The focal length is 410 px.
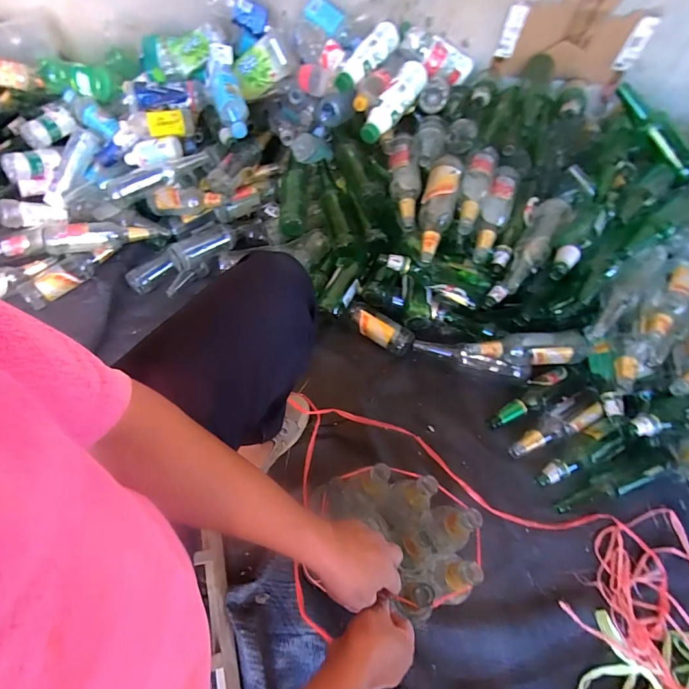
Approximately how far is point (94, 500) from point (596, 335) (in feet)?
2.948

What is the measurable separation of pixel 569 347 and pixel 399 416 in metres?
0.407

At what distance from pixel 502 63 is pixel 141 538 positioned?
1.264m

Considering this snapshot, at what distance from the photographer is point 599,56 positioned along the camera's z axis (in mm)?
1039

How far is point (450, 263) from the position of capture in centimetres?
96.5

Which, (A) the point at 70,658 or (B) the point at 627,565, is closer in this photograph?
(A) the point at 70,658

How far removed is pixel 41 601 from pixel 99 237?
992 millimetres

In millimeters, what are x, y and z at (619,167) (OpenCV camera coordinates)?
(599, -390, 959)

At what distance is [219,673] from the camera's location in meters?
0.624

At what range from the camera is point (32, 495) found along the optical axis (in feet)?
0.671

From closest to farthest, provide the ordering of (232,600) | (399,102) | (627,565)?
(232,600) → (627,565) → (399,102)

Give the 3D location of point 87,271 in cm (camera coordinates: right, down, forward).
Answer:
(-66.3, -18.8, 99.8)

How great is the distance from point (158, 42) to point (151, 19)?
191 mm

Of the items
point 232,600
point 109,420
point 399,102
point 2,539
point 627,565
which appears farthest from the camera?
point 399,102

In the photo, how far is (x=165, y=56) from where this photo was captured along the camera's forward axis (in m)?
0.984

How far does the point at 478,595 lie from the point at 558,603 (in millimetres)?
134

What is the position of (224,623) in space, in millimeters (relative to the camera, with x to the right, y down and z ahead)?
(-205, 472, 669)

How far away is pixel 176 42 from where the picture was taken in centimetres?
97.8

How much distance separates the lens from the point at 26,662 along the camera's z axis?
18.5 centimetres

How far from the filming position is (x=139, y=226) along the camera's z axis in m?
1.017

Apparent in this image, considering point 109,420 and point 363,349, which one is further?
point 363,349

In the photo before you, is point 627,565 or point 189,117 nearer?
point 627,565

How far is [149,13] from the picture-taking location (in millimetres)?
1080
